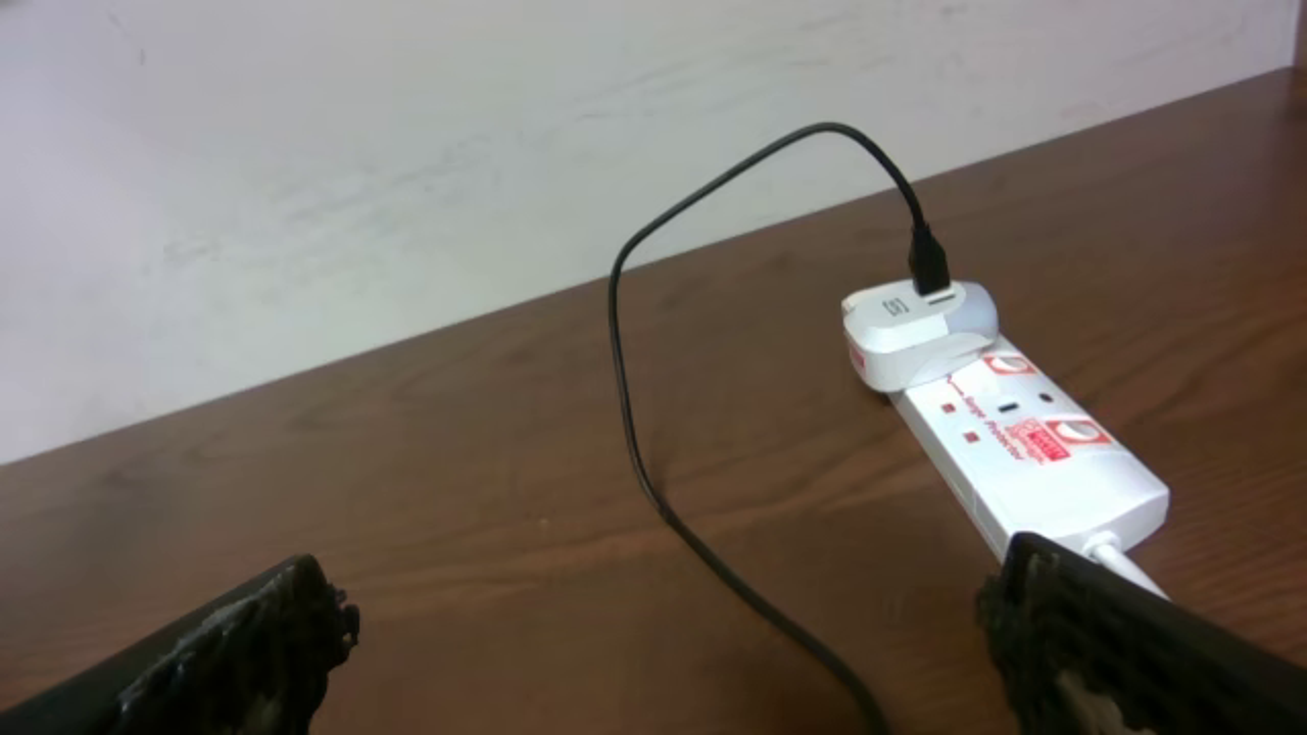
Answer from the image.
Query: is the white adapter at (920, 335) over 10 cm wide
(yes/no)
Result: No
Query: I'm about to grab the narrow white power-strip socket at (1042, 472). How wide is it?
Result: Roughly 6.8 cm
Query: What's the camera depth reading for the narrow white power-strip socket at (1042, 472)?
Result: Roughly 26.0 cm
